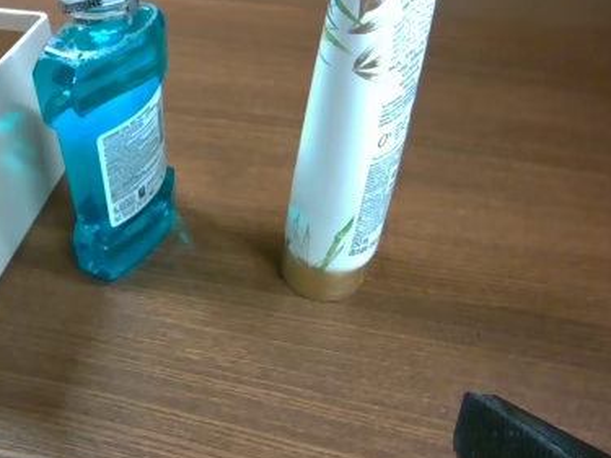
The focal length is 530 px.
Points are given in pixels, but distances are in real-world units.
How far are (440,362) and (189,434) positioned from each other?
0.426 feet

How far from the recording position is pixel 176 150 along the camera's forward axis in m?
0.373

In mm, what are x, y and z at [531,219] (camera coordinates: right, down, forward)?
(143, -6, 369)

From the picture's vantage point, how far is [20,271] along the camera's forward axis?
27.8cm

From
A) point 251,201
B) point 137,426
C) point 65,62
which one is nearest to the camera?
point 65,62

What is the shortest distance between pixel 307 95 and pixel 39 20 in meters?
0.227

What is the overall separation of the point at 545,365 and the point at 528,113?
24.6 cm

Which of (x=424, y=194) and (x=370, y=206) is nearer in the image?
(x=370, y=206)

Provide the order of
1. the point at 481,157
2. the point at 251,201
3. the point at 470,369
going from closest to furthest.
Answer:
the point at 470,369
the point at 251,201
the point at 481,157

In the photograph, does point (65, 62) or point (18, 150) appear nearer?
point (65, 62)

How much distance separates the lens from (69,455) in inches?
8.49

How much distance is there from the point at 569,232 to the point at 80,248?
0.300 metres

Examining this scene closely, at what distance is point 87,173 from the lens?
0.768 feet

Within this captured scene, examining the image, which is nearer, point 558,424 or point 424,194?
point 558,424

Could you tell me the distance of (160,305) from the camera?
0.277m

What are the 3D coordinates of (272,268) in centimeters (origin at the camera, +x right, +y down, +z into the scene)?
(-2.0, 2.3, 30.8)

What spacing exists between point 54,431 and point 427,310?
199 millimetres

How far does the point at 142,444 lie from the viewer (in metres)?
0.225

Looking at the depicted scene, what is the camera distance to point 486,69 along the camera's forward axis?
0.513 meters

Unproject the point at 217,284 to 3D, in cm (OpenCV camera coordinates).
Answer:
(-5.0, 3.1, 29.4)

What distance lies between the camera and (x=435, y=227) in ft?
1.153

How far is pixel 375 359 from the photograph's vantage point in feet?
0.904

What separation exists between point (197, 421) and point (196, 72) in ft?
1.035
